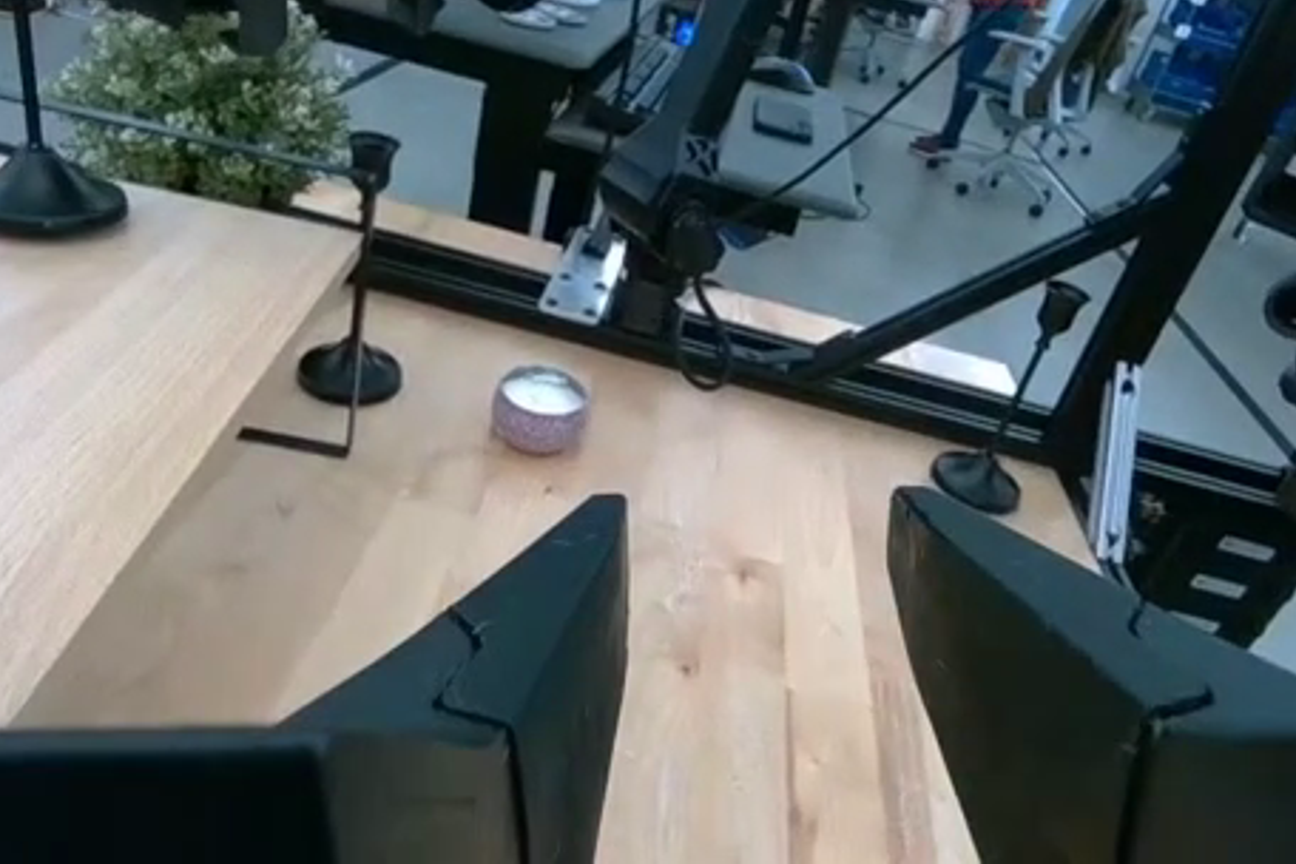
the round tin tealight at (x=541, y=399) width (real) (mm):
60
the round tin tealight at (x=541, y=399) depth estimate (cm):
59.5
